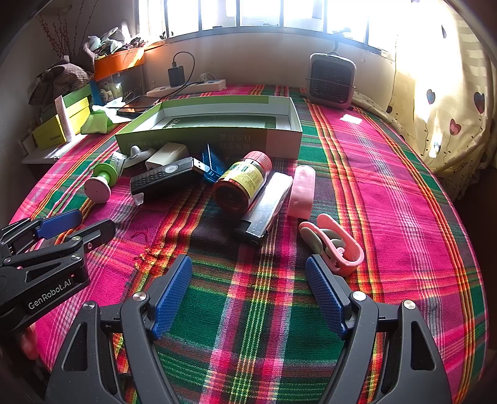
Input: Find the real distance, not the image one, between the pink tube located at (301, 194) and the pill bottle located at (242, 183). No need to be exact.
Output: About 4cm.
Input: The pink clip located at (334, 244) is how far from the black lighter located at (264, 211)? No need to be exact.
Output: Straight line: 6cm.
Input: Can you estimate how wide the pill bottle located at (242, 183) actually is? No need to be exact.
Output: About 3cm across.
Input: Find the depth of the pill bottle located at (242, 183). No need to be exact.
Output: It's about 13cm away.
